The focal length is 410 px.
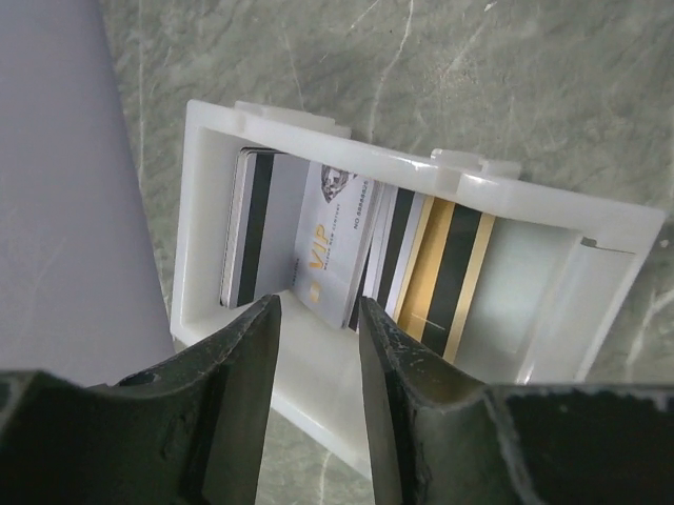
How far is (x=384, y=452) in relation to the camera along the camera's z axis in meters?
0.078

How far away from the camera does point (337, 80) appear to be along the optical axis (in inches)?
8.86

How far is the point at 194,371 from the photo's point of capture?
0.260 ft

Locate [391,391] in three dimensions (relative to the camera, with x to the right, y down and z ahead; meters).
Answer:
(0.010, 0.024, 0.073)

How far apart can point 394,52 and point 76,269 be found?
29.2 cm

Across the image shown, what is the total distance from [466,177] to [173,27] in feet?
0.901

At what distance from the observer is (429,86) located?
0.646ft

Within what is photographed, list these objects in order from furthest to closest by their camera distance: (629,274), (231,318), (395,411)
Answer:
(231,318) → (629,274) → (395,411)

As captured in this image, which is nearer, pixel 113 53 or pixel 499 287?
pixel 499 287

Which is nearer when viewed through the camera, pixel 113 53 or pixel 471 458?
pixel 471 458

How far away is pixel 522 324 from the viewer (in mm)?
191

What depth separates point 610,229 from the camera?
12.7 centimetres

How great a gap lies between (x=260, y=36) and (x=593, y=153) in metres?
0.196

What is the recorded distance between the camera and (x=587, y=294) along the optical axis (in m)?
0.139

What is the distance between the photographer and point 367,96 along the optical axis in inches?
8.52

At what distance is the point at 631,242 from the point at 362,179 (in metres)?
0.116

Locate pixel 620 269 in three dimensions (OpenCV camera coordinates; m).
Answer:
(0.094, 0.005, 0.135)
